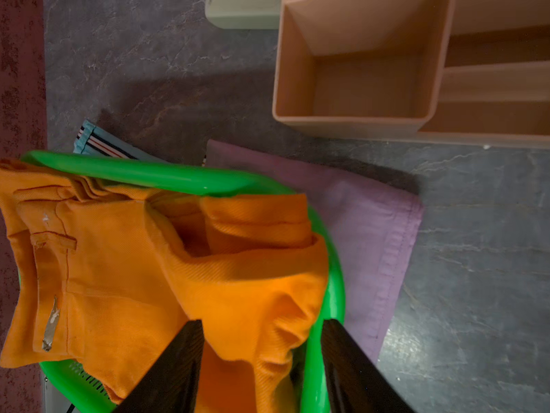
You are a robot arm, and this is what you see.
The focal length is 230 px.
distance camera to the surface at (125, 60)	33 cm
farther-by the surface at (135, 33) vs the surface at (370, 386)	25 cm
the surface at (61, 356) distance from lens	26 cm
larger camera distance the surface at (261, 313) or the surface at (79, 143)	the surface at (79, 143)
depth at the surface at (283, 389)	14 cm
